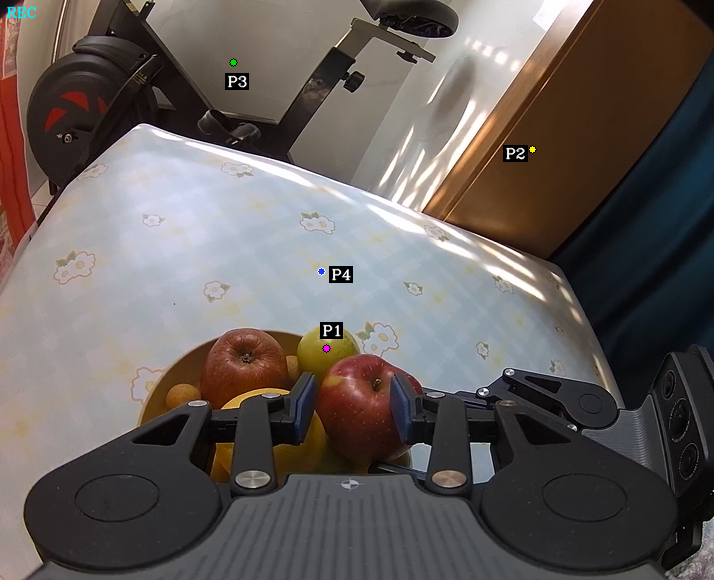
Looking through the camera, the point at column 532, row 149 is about 45.4 centimeters away.
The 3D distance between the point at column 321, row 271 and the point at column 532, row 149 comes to 41.5 centimeters.
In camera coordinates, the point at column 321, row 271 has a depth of 35.1 centimeters.
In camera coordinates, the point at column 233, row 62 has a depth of 76.5 centimeters.
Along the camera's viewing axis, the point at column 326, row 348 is 22.4 centimeters out.
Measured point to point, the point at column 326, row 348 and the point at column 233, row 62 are 98.8 centimeters apart.
